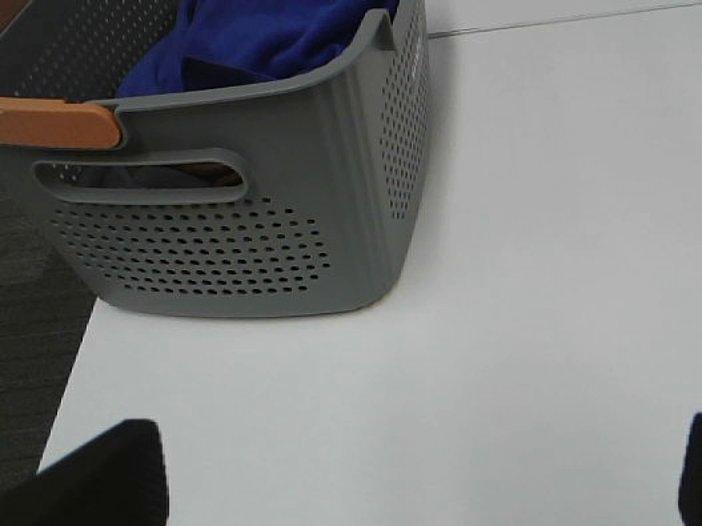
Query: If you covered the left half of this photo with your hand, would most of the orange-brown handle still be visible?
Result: No
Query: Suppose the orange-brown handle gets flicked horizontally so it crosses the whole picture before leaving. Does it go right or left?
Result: Right
